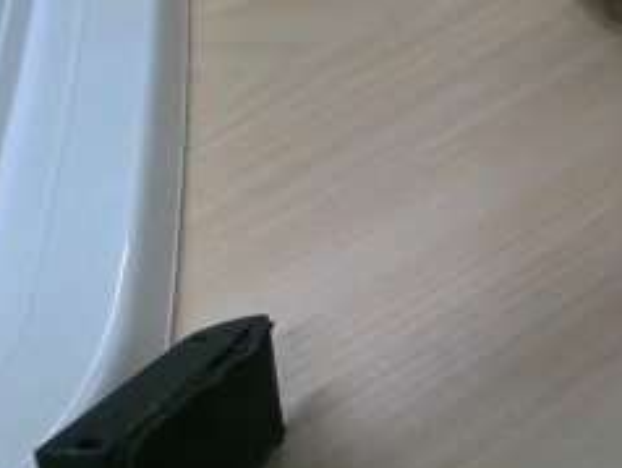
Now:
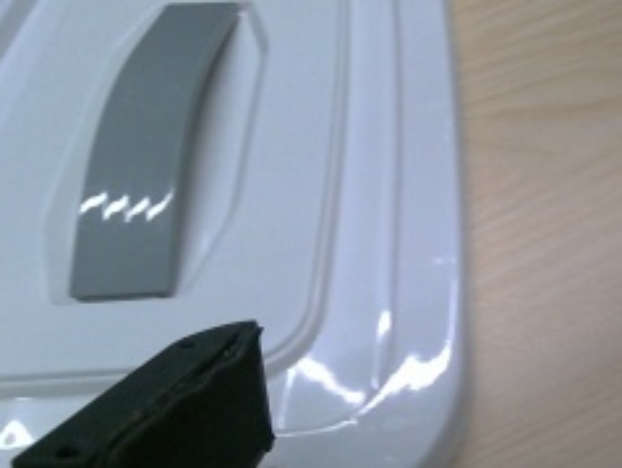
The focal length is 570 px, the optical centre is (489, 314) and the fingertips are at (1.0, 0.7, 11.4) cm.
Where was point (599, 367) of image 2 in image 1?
[346, 299]
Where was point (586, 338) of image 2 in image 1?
[331, 266]
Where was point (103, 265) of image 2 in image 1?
out of view
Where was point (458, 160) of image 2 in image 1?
[166, 66]
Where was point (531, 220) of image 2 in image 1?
[269, 130]
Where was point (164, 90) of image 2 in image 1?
out of view
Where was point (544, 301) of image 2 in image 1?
[279, 228]
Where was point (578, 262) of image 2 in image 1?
[326, 173]
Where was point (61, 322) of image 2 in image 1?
out of view
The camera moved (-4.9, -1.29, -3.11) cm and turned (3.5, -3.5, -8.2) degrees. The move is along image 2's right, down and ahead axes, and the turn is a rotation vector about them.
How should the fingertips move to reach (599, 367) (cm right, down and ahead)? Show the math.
Match in image 1: (346, 299)
Lens distortion: small
Without the rotation = (346, 299) rotated by (-3.5, 3.5, 8.2) degrees = (384, 316)
Parallax in x = 384 - 599 = -215 px
Pixels from centre = 384 - 489 = -105 px
Depth = (focal length * move right - pixels from centre * move ahead) / parallax = (570 * (-4.9) - (-105) * (-3.11)) / (-215) = (-2793 - 326.55) / (-215) = -3119.55 / (-215) = 14.5 cm
Right of the camera = (x - centre x) * depth / focal length = (599 - 489) * 14.5 / 570 = 2.8 cm
Down from the camera = (y - centre y) * depth / focal length = (367 - 314) * 14.5 / 570 = 1.3 cm
From the fingertips = (right, down, depth) - fingertips = (2.8, 1.3, 14.5) - (1.0, 0.7, 11.4) = (1.8, 0.6, 3.1) cm
Between the fingers? no
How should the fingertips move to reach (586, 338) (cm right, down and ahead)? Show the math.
Match in image 1: (331, 266)
Lens distortion: small
Without the rotation = (331, 266) rotated by (-3.5, 3.5, 8.2) degrees = (374, 282)
Parallax in x = 374 - 586 = -212 px
Pixels from centre = 374 - 489 = -115 px
Depth = (focal length * move right - pixels from centre * move ahead) / parallax = (570 * (-4.9) - (-115) * (-3.11)) / (-212) = (-2793 - 357.65) / (-212) = -3150.65 / (-212) = 14.9 cm
Right of the camera = (x - centre x) * depth / focal length = (586 - 489) * 14.9 / 570 = 2.5 cm
Down from the camera = (y - centre y) * depth / focal length = (338 - 314) * 14.9 / 570 = 0.6 cm
From the fingertips = (right, down, depth) - fingertips = (2.5, 0.6, 14.9) - (1.0, 0.7, 11.4) = (1.5, -0.1, 3.5) cm
Between the fingers? no
